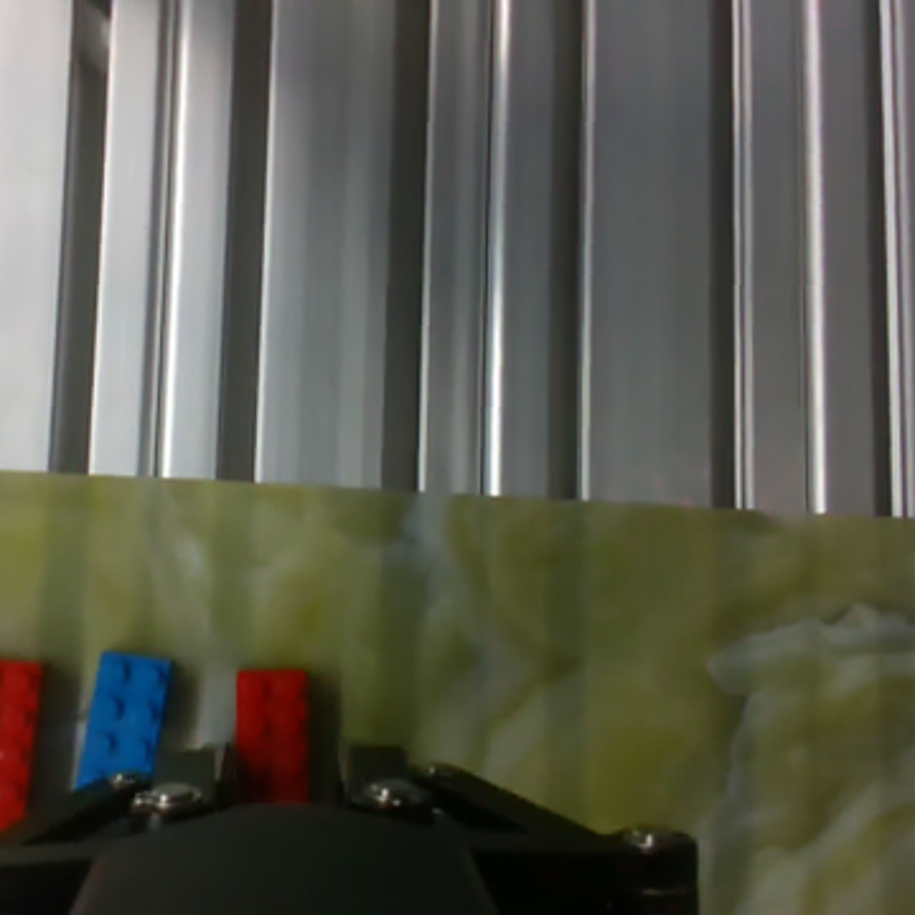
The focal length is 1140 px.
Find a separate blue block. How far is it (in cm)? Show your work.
Position in the image: (130, 684)
Edge pixels: (90, 717), (158, 730)
Span in the image = √((158 − 90)² + (730 − 717)²) = 69 px
Actual span ≈ 1.5 cm
Depth = focal length × actual span ÷ span in the image = 1140 × 1.5 ÷ 69 = 24.8 cm
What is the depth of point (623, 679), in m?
0.27
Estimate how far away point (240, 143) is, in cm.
28.5
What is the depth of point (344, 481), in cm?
27.6
